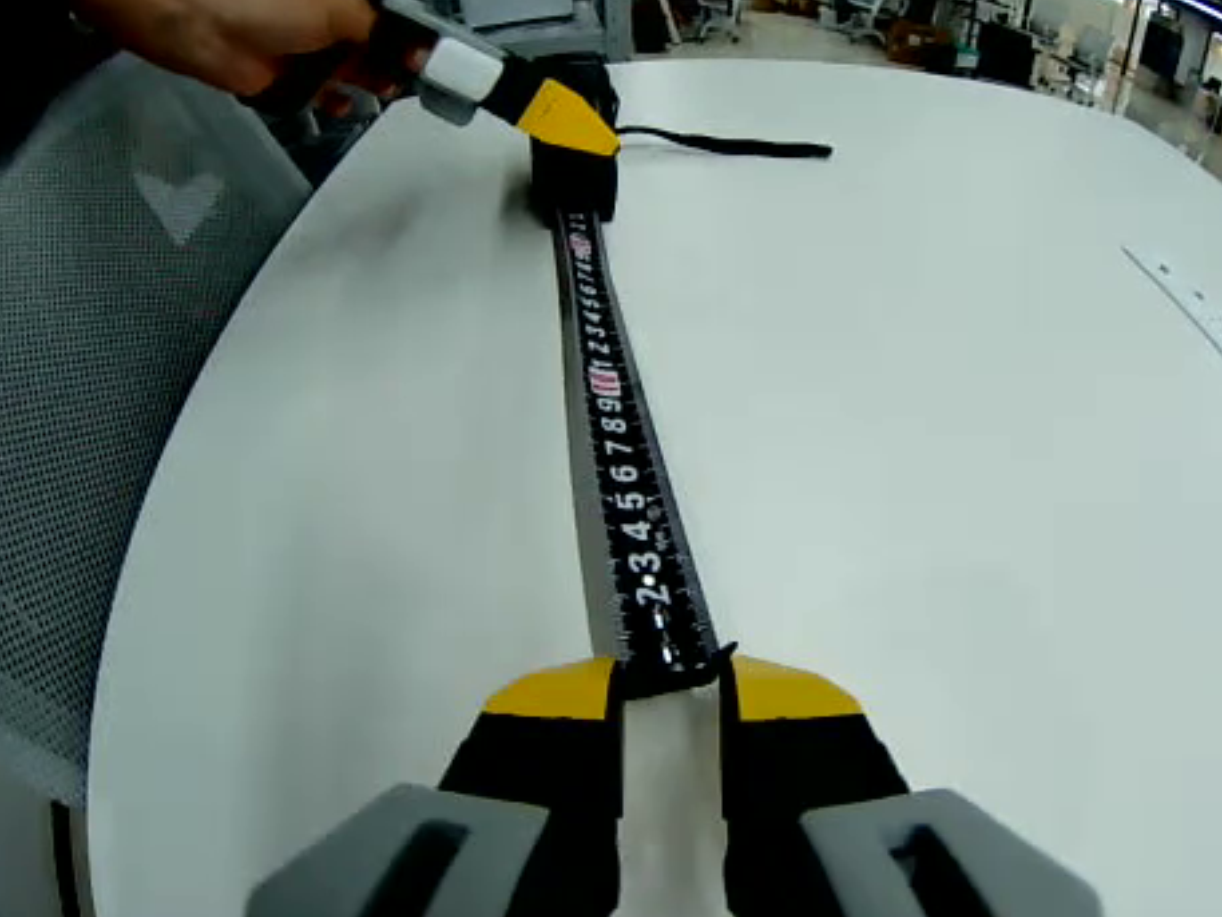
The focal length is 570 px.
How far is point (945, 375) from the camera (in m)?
0.21
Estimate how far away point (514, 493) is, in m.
0.17
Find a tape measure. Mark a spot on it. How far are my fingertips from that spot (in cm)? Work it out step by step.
Where the fingertips would meet: pixel (694, 651), depth ≈ 12.5 cm
Tape measure: pixel (635, 554), depth ≈ 14.1 cm
Forward = object depth − fingertip depth = 14.1 − 12.5 = 1.6 cm
Right of the fingertips ≈ -1.5 cm
Down from the fingertips ≈ -2.0 cm
Total distance = √(forward² + right² + down²) = √(1.6² + (-1.5)² + (-2.0)²) = 3.0 cm
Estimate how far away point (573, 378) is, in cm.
20.0
